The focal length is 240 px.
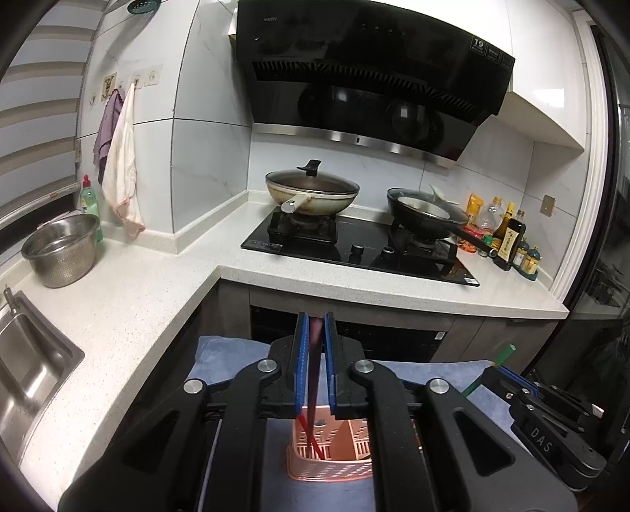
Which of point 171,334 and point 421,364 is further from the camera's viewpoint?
point 421,364

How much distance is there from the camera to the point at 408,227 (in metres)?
0.790

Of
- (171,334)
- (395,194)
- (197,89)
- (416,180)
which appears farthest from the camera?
(416,180)

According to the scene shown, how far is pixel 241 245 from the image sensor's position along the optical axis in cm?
67.0

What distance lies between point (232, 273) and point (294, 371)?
21.52 inches

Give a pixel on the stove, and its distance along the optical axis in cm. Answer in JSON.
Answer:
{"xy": [358, 247], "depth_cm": 69.3}

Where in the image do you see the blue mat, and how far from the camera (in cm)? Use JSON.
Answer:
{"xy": [220, 355], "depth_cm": 39.9}

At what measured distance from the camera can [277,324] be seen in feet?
2.203

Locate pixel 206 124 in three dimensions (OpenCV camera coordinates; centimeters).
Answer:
(-32.5, -39.0, 59.0)

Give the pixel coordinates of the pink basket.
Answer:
(328, 467)

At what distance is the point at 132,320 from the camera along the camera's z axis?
0.348 m

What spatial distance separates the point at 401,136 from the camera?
845mm

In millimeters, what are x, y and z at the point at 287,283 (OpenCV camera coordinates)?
(-70, 68, 583)

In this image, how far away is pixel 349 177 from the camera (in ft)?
3.382

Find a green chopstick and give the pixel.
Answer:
(501, 357)

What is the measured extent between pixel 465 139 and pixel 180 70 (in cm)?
100.6

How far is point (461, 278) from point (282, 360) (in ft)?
2.522

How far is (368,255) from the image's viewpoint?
0.733 meters

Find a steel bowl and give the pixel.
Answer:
(61,247)

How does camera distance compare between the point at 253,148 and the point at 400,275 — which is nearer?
the point at 400,275

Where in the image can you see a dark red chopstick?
(313, 378)

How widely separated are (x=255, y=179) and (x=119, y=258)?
72.2 cm

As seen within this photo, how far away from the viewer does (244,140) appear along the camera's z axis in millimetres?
912
